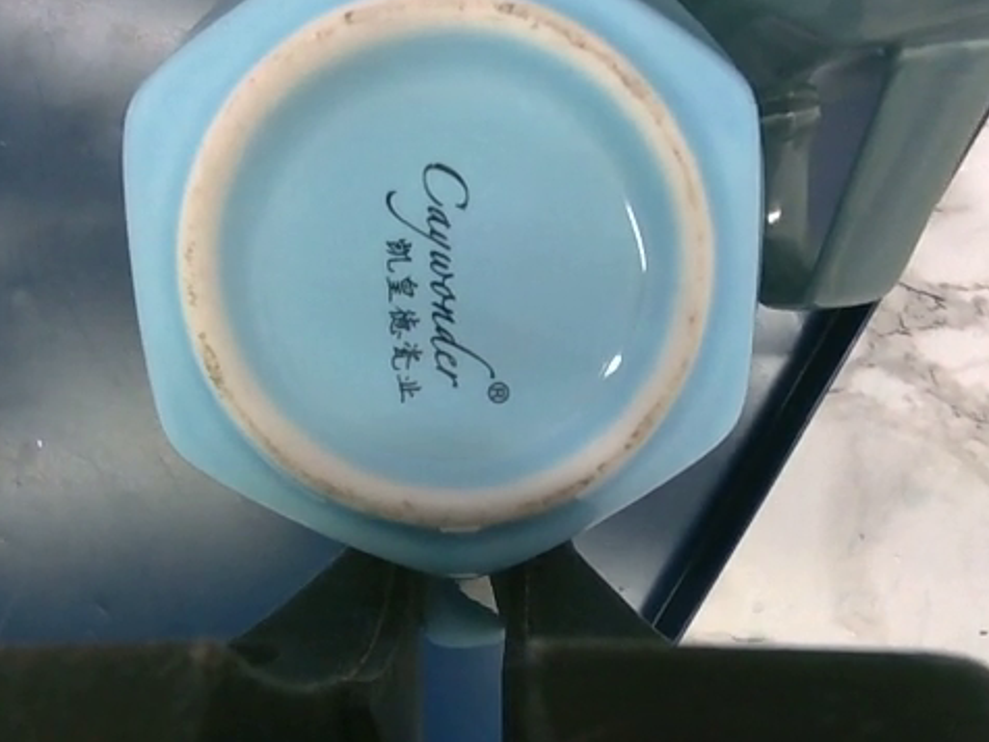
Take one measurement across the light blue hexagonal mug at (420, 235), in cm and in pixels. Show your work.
True span ≈ 5.6 cm
Opposite edges: (129, 235), (759, 235)
Span in pixels = 759 − 129 = 630 px
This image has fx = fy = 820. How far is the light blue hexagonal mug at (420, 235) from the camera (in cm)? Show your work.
Distance from the camera = focal length × true span ÷ span in pixels = 820 × 5.6 ÷ 630 = 7.3 cm
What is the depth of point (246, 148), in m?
0.069
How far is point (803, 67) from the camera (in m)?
0.107
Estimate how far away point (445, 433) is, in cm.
7.4
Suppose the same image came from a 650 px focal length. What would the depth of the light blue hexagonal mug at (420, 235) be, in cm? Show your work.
Distance from the camera = focal length × true span ÷ span in pixels = 650 × 5.6 ÷ 630 = 5.8 cm
